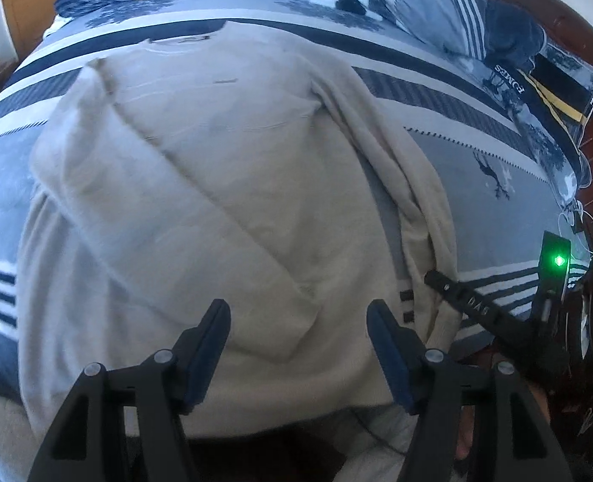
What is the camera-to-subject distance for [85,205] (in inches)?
7.37

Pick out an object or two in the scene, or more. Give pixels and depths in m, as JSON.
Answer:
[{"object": "beige knit sweater", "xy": [202, 188], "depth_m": 0.238}]

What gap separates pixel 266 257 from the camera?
0.240 meters

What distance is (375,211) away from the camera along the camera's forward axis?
0.915ft

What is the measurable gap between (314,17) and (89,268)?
28.21 inches

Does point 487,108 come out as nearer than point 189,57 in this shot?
No

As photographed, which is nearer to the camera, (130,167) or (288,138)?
(130,167)

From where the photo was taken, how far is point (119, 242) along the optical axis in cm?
19.3

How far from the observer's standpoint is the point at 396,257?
0.280m

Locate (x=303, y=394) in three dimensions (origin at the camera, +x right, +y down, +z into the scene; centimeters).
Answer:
(0.6, 14.0, 20.8)

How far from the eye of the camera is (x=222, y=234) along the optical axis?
0.228m

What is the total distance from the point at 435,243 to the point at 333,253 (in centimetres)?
12.6

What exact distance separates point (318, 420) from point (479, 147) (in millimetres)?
552

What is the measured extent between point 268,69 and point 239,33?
14.7 cm

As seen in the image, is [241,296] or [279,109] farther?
[279,109]

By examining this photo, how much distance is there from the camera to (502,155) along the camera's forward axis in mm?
442

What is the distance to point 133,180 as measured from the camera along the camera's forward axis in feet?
0.705

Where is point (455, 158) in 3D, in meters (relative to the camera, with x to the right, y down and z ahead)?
(0.276, -0.141, 0.376)
